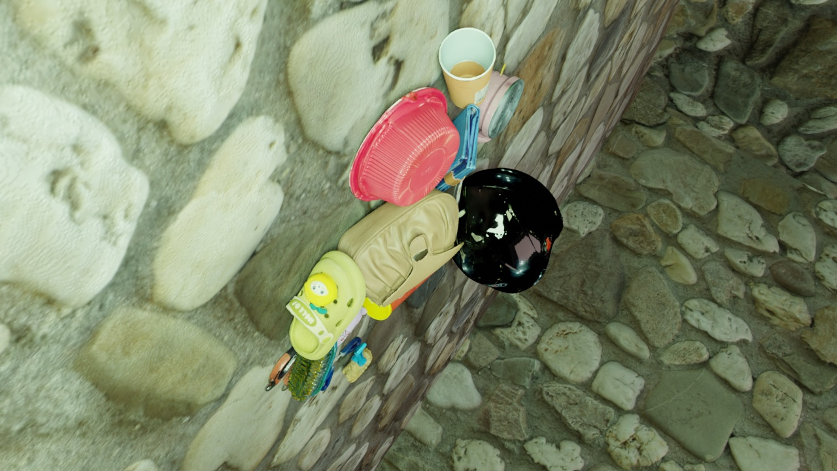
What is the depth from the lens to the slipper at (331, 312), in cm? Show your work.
Edges: (355, 262), (292, 346)
Real span across the view ≈ 15.3 cm
Span in pixels = sqrt((355 - 292)^2 + (346 - 262)^2) = 105 px
Focal length ≈ 600 px
Distance = focal length * real span / span in pixels = 600 * 15.3 / 105 = 87.4 cm
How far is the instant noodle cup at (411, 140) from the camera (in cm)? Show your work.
Edges: (443, 94), (358, 199)
Real span across the view ≈ 19.2 cm
Span in pixels = sqrt((443 - 358)^2 + (199 - 94)^2) = 135 px
Distance = focal length * real span / span in pixels = 600 * 19.2 / 135 = 85.3 cm
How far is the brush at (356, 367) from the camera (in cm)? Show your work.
Edges: (369, 349), (346, 379)
Real span across the view ≈ 7.7 cm
Span in pixels = sqrt((369 - 346)^2 + (379 - 349)^2) = 38 px
Distance = focal length * real span / span in pixels = 600 * 7.7 / 38 = 121.6 cm
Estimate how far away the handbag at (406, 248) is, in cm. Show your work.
Edges: (362, 274), (457, 202)
Real span across the view ≈ 18.7 cm
Span in pixels = sqrt((457 - 362)^2 + (274 - 202)^2) = 119 px
Distance = focal length * real span / span in pixels = 600 * 18.7 / 119 = 94.3 cm
